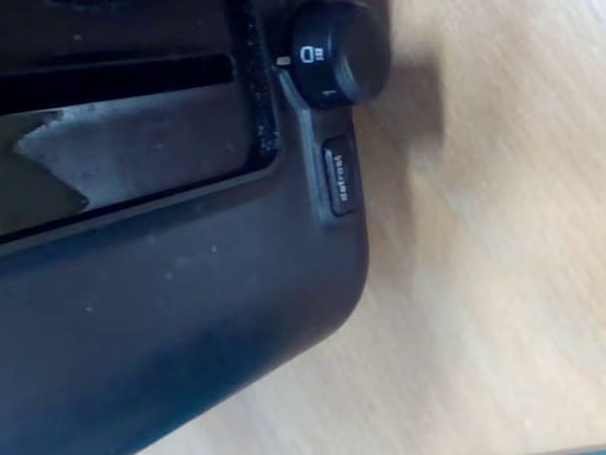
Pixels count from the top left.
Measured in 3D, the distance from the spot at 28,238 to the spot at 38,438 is five centimetres.
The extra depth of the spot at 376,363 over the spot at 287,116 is nine centimetres.
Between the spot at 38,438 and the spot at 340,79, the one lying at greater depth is the spot at 340,79.
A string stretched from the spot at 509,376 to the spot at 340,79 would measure fifteen centimetres.
